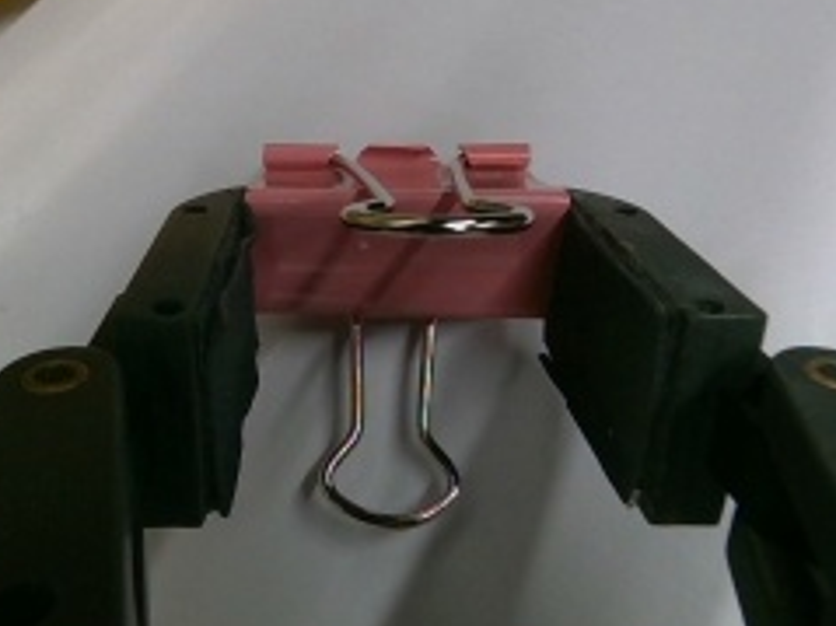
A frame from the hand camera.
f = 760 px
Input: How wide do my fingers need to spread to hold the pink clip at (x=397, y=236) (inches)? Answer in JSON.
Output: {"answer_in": 0.9}
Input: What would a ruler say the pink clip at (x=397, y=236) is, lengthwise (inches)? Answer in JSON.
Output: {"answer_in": 1.5}
